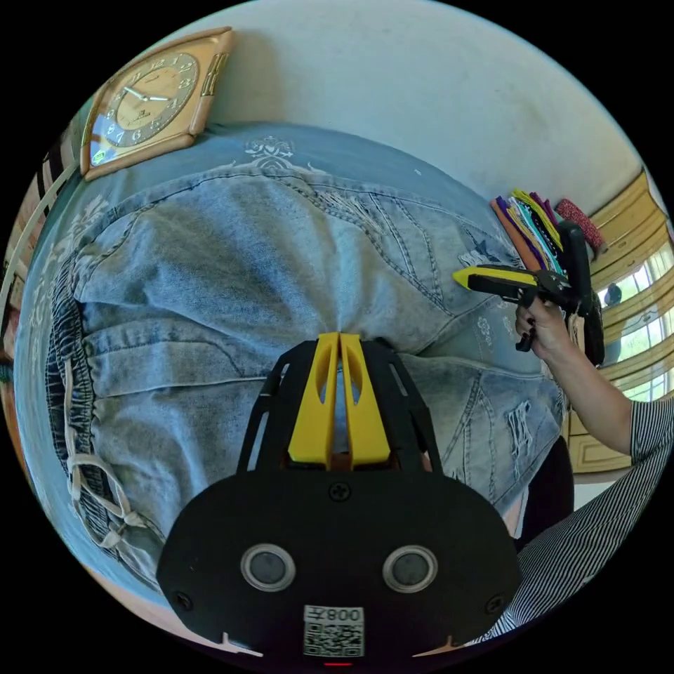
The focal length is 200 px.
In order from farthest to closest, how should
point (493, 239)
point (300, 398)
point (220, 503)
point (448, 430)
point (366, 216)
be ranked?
point (493, 239)
point (366, 216)
point (448, 430)
point (300, 398)
point (220, 503)

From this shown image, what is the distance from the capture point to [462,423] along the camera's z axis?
8.29 inches

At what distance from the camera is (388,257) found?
9.66 inches

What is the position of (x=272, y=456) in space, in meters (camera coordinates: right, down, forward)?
(-0.024, 0.040, 0.060)

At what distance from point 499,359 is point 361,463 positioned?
1.148 feet

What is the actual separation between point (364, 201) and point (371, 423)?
0.33 m

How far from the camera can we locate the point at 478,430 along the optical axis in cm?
21.8

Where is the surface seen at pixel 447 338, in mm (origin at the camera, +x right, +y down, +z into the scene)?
(145, -6, 243)

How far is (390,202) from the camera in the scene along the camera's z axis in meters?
0.29

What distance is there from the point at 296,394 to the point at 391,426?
1.65 inches

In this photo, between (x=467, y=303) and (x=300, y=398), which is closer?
(x=300, y=398)

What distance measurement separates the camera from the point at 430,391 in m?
0.20

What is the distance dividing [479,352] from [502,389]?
78mm

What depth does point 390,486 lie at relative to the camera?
4.8 cm

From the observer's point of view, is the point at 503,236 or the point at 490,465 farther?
the point at 503,236

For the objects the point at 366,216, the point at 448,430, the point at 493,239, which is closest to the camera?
the point at 448,430

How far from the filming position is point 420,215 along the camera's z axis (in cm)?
31.4

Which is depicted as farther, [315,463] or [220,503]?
[315,463]

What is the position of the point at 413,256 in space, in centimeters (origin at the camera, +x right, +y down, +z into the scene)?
(10.8, -12.8, 26.4)

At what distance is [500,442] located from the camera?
0.750 feet

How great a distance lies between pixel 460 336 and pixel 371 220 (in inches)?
8.43

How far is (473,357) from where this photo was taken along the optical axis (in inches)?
10.05

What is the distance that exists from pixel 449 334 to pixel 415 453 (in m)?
0.23
